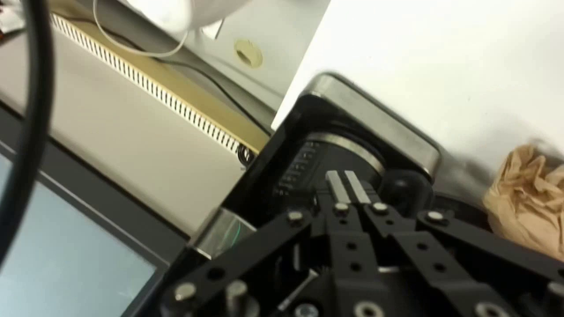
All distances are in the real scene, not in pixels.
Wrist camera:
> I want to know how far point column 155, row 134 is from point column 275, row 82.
284 millimetres.
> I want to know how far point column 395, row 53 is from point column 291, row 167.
176 millimetres.
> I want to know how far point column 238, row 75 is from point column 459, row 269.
726 millimetres.
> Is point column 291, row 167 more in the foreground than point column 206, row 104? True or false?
True.
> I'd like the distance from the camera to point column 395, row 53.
370 millimetres.
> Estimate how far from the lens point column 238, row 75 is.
760 millimetres.
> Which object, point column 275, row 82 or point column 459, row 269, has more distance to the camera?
Point column 275, row 82.
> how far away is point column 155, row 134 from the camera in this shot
696 millimetres.
